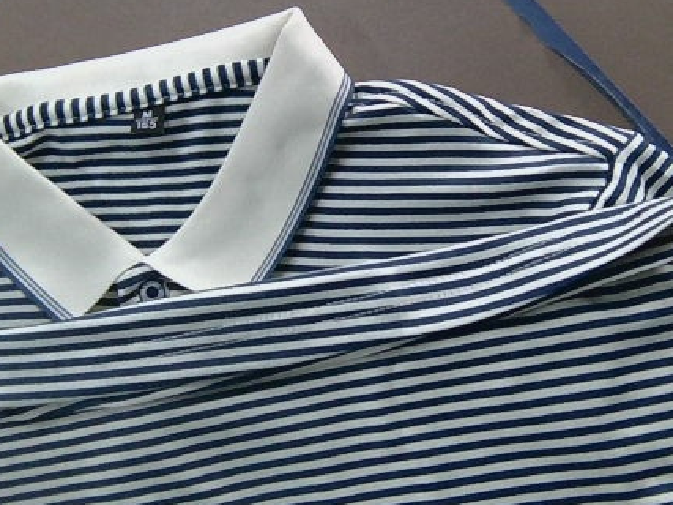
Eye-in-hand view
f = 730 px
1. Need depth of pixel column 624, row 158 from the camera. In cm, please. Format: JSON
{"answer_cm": 28.7}
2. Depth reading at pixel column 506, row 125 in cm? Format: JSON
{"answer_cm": 30.3}
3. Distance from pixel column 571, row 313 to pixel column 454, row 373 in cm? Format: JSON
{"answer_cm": 5.2}
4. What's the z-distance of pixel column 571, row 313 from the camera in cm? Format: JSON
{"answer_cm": 28.5}
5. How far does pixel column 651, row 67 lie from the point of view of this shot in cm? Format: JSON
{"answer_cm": 30.0}
